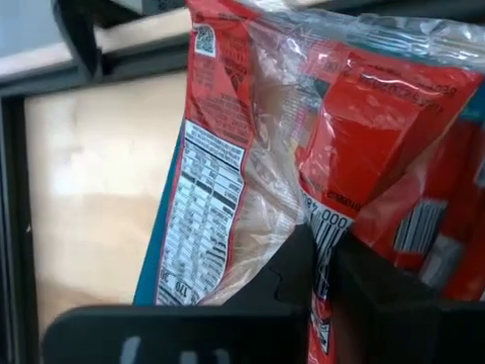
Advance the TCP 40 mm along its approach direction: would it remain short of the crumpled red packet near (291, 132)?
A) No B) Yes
A

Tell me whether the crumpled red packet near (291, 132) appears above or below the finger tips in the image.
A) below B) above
B

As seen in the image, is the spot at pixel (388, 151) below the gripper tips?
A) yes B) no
B

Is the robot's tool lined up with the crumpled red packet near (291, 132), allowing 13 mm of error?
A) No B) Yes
A

